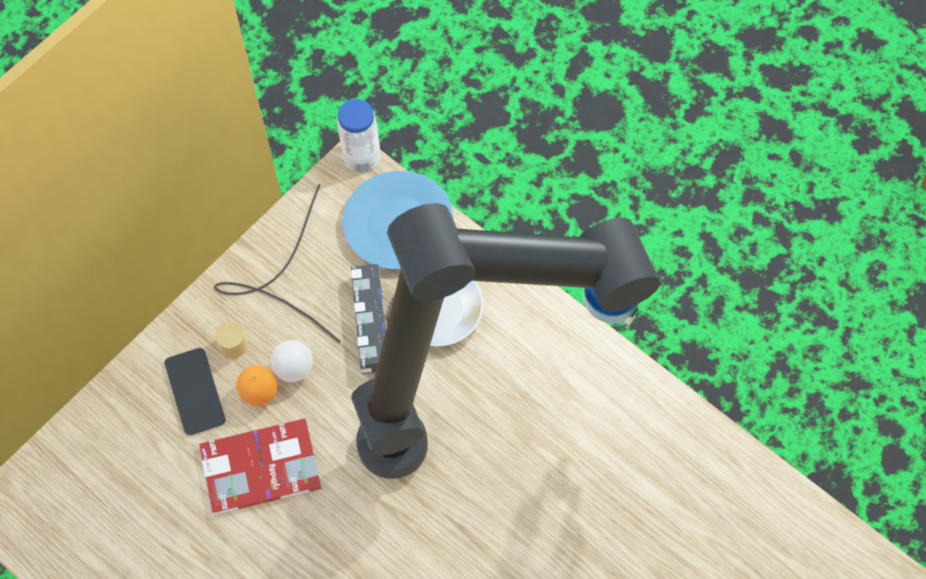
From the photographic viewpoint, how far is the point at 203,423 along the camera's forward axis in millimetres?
2717

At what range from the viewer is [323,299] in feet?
9.24

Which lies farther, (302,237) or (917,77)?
(917,77)

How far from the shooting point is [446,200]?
2873 mm

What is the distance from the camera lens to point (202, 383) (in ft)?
9.01

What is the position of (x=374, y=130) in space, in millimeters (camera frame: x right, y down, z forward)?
(-151, -270, 2827)

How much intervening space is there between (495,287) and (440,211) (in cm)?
70.1

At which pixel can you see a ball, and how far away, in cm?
(291, 361), 269.9 cm

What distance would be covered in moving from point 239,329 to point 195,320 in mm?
101

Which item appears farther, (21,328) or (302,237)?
(21,328)

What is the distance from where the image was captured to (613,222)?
220.5 centimetres

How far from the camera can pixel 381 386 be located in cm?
243.7

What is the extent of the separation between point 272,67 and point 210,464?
138.8 centimetres

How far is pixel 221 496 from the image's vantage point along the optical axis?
8.720 feet

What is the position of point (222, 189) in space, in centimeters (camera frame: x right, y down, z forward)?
(-48.7, -20.1, 336.4)

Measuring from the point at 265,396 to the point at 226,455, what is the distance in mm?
114

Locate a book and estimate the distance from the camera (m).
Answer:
(260, 466), 2.678 m

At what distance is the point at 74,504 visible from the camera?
267.1 cm
